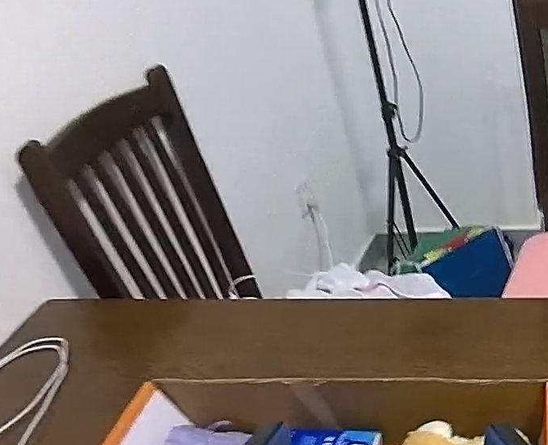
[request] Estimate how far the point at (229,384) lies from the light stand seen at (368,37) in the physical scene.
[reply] about 132.2 centimetres
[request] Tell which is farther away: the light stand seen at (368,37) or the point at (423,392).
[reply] the light stand seen at (368,37)
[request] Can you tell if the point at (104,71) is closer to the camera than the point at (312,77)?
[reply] yes
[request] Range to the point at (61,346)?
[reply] about 74.9 centimetres
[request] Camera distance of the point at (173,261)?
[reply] about 110.1 centimetres
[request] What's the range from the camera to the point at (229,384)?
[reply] about 46.0 centimetres
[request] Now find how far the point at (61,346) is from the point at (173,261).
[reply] about 37.6 centimetres
